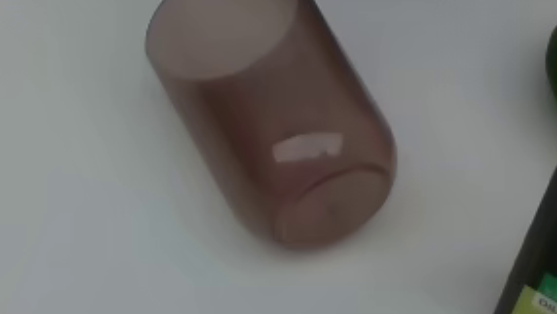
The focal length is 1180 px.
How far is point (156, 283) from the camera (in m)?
0.435
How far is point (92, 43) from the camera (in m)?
0.506
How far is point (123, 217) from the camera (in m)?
0.452
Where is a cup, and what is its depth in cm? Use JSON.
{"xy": [273, 129], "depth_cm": 40.5}
